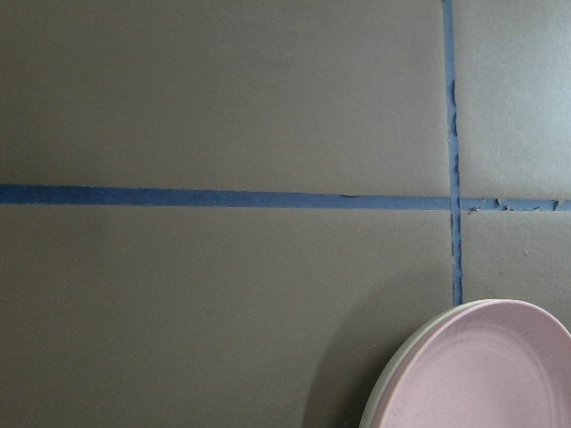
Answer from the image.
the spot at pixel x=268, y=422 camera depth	29.6 cm
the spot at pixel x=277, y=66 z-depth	31.0 cm
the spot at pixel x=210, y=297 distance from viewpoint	28.4 cm
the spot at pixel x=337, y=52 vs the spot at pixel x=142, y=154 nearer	The spot at pixel x=142, y=154
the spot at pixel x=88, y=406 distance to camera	25.4 cm
